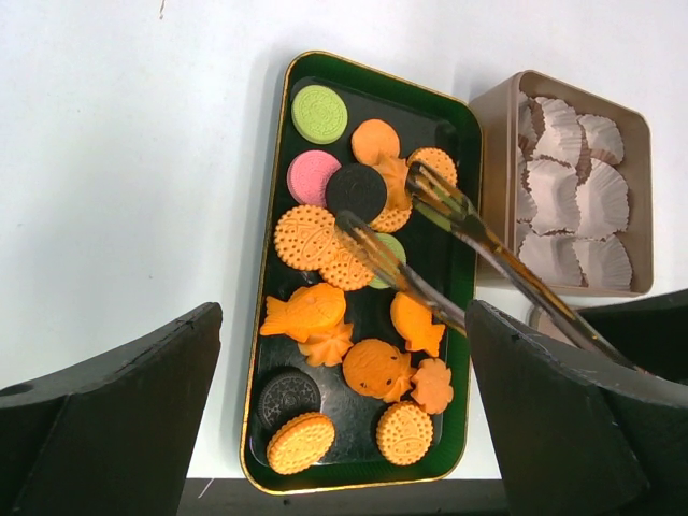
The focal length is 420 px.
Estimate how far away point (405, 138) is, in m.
0.360
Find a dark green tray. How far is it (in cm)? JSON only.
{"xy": [428, 118], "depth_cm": 37.1}
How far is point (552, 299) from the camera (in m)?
0.251
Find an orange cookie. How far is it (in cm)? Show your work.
Pixel: (433, 392)
Edge pixels: (432, 359), (432, 413)
Size in pixels = 413 − 359 = 54 px
Actual size ≈ 4.1 cm
Depth = focal length × actual size / size in pixels = 420 × 4.1 / 54 = 31.9 cm
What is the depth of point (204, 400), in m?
0.133
